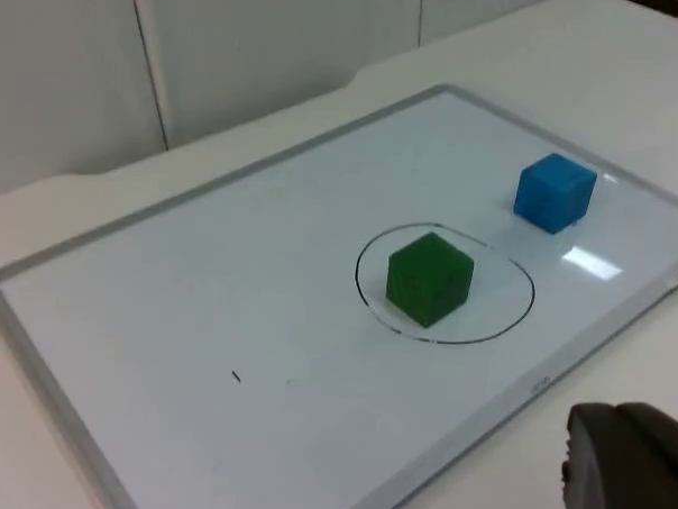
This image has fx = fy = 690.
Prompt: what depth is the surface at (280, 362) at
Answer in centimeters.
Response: Roughly 53.2 centimeters from the viewpoint.

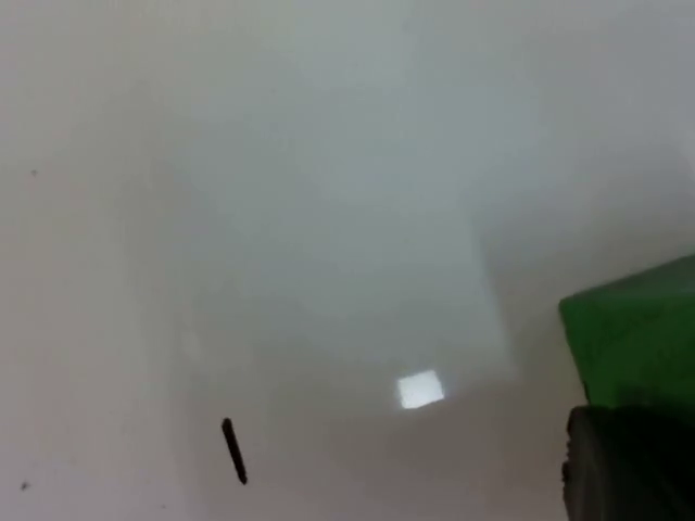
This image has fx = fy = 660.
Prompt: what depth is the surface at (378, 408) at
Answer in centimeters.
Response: Roughly 13.7 centimeters from the viewpoint.

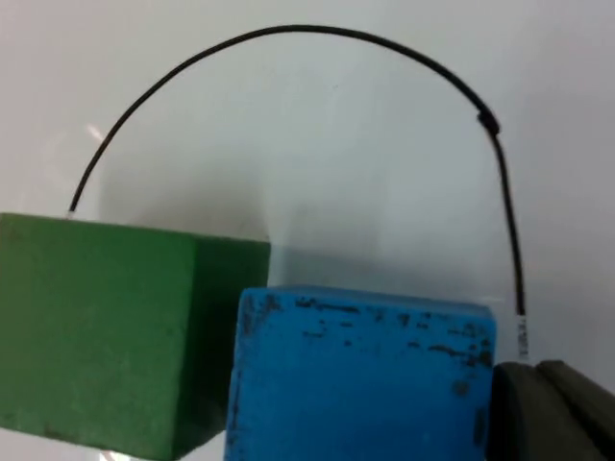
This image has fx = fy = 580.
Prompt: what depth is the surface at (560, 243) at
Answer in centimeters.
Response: Roughly 15.2 centimeters from the viewpoint.

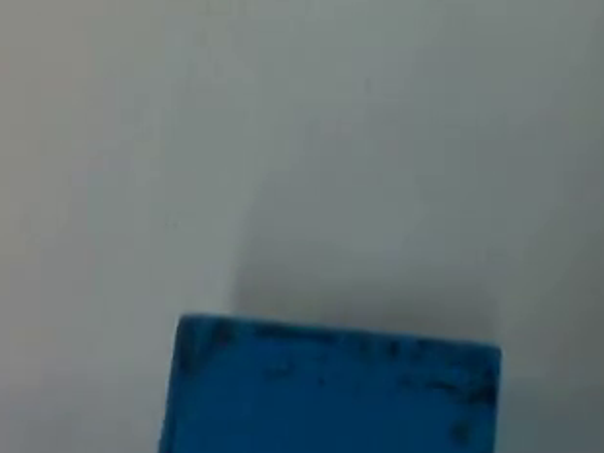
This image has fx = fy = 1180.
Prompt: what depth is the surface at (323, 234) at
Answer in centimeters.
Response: Roughly 23.3 centimeters from the viewpoint.

